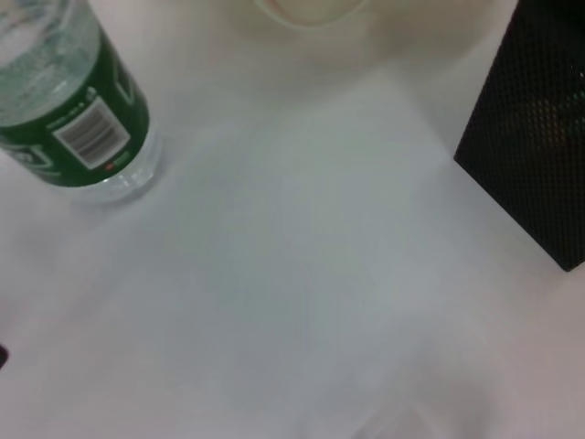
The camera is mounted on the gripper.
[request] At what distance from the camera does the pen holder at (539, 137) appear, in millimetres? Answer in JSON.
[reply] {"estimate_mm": 194}
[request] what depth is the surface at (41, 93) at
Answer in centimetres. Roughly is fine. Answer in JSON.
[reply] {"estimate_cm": 19}
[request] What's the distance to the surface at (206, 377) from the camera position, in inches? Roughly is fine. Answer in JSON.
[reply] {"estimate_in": 9}
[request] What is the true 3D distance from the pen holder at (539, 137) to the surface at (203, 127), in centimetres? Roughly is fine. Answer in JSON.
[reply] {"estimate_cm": 16}
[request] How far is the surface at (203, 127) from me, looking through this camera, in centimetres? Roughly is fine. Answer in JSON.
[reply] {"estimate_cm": 28}
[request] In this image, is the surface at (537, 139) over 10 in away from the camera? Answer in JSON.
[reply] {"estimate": false}
